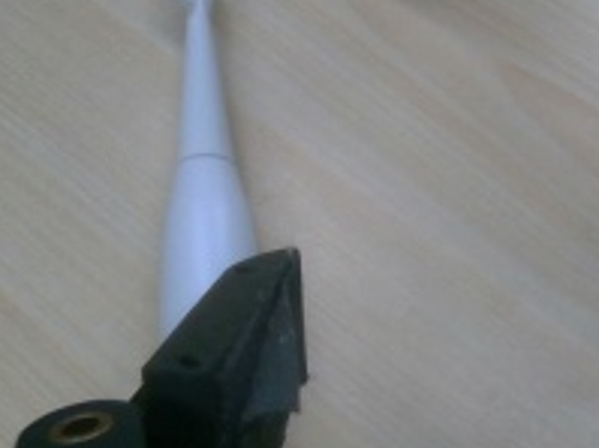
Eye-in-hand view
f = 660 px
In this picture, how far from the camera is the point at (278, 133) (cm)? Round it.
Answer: 20 centimetres.
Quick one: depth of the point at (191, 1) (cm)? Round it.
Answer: 22 centimetres.
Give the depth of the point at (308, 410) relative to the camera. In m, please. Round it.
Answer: 0.16 metres.
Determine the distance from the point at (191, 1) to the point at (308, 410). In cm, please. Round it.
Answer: 14 centimetres.
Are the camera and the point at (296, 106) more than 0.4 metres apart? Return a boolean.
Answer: False
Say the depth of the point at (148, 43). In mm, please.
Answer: 222 millimetres.
